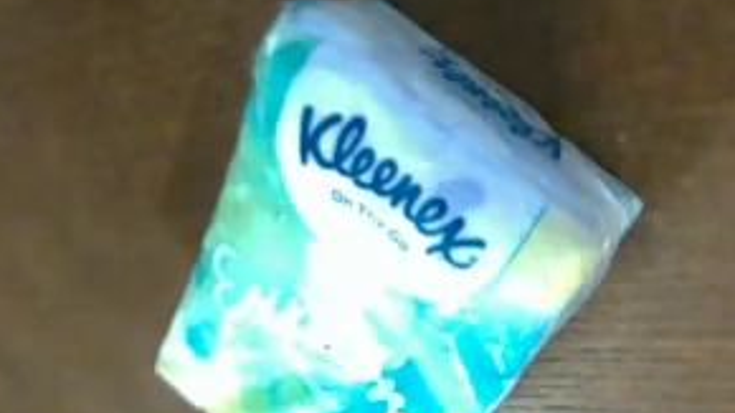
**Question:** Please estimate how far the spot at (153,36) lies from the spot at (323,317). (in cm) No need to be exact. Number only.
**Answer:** 7

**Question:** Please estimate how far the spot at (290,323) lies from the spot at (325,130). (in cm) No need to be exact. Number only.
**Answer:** 3

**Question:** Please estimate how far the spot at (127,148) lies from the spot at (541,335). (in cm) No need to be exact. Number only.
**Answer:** 10

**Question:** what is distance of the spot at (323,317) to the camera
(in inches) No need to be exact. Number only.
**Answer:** 5

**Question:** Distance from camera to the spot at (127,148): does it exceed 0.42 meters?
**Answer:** No.

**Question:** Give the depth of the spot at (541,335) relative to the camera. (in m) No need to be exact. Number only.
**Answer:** 0.11

